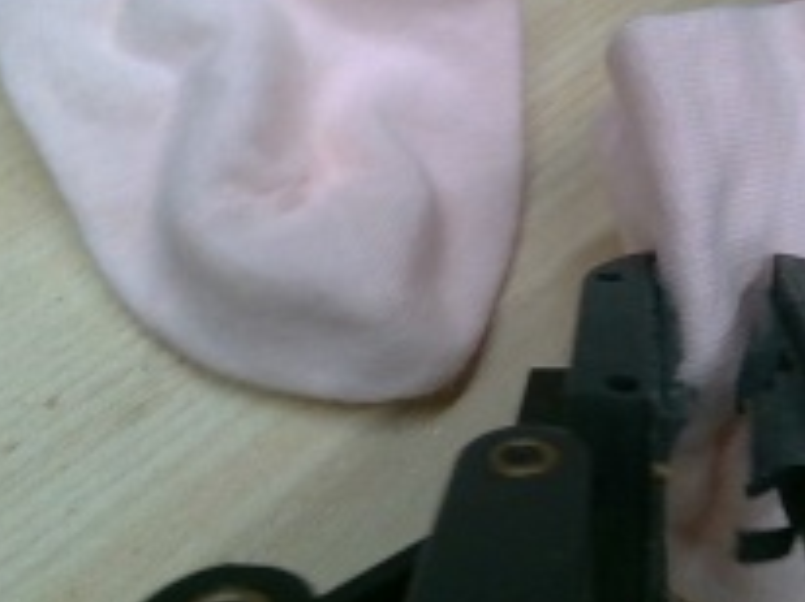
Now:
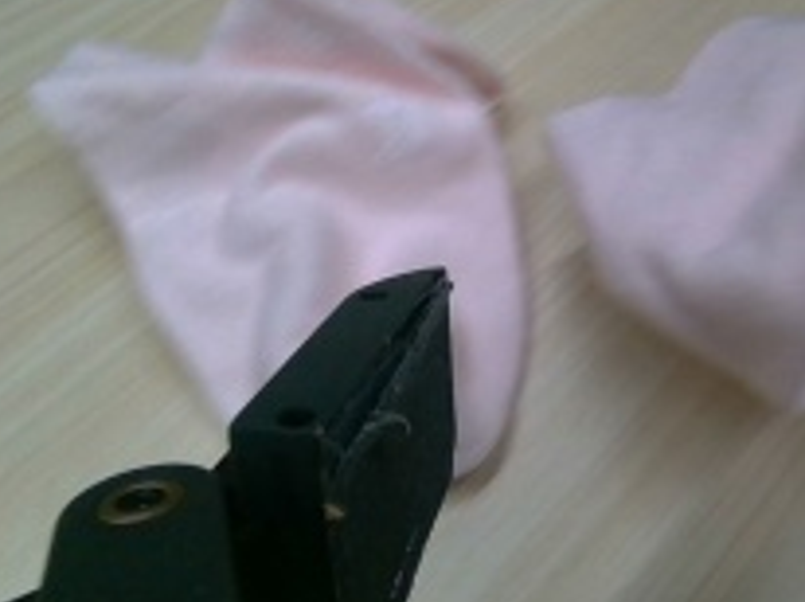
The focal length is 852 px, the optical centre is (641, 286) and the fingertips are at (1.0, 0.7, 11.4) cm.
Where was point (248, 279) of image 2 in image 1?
[159, 86]
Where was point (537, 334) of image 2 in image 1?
[529, 225]
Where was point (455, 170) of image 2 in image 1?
out of view
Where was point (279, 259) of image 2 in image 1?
[207, 68]
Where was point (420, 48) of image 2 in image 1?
out of view
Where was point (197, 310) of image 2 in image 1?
[80, 115]
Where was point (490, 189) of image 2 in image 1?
[497, 29]
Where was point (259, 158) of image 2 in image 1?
out of view
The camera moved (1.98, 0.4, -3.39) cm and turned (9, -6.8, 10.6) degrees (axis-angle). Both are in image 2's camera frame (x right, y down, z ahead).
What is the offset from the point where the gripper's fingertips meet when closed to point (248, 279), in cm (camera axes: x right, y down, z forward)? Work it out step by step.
In image 1: (159, 86)
Lens distortion: small
With the camera's turn undone = (159, 86) rotated by (-9, 6.8, -10.6) degrees = (276, 306)
Shift in x = 276 − 248 = 28 px
Pixels from centre = 276 − 641 = -365 px
Depth = (focal length × move right − pixels from centre × move ahead) ÷ shift = (852 × 1.98 − (-365) × (-3.39)) ÷ 28 = (1686.96 − 1237.35) ÷ 28 = 449.61 ÷ 28 = 16.1 cm
Right of the camera = (x − centre x) × depth ÷ focal length = (248 − 641) × 16.1 ÷ 852 = -7.4 cm
Down from the camera = (y − centre y) × depth ÷ focal length = (279 − 286) × 16.1 ÷ 852 = -0.1 cm
From the fingertips = (right, down, depth) − fingertips = (-7.4, -0.1, 16.1) − (1.0, 0.7, 11.4) = (-8.4, -0.8, 4.7) cm
Between the fingers? no
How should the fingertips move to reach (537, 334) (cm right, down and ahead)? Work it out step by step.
In image 1: (529, 225)
Lens distortion: small
With the camera's turn undone = (529, 225) rotated by (-9, 6.8, -10.6) degrees = (633, 371)
Shift in x = 633 − 537 = 96 px
Pixels from centre = 633 − 641 = -8 px
Depth = (focal length × move right − pixels from centre × move ahead) ÷ shift = (852 × 1.98 − (-8) × (-3.39)) ÷ 96 = (1686.96 − 27.12) ÷ 96 = 1659.84 ÷ 96 = 17.3 cm
Right of the camera = (x − centre x) × depth ÷ focal length = (537 − 641) × 17.3 ÷ 852 = -2.1 cm
Down from the camera = (y − centre y) × depth ÷ focal length = (334 − 286) × 17.3 ÷ 852 = 1.0 cm
From the fingertips = (right, down, depth) − fingertips = (-2.1, 1.0, 17.3) − (1.0, 0.7, 11.4) = (-3.1, 0.3, 5.9) cm
Between the fingers? no
